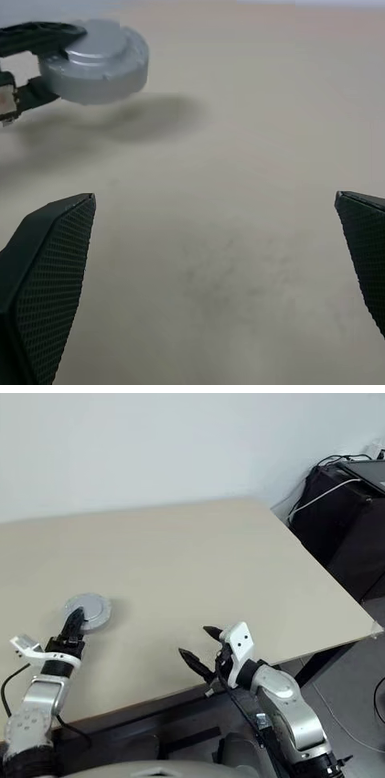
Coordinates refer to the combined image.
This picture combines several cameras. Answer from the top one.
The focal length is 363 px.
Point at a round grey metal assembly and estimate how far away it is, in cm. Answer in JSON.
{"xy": [94, 62], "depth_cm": 26.7}
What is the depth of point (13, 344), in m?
0.06
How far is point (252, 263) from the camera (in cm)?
21.5
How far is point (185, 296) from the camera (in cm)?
20.2
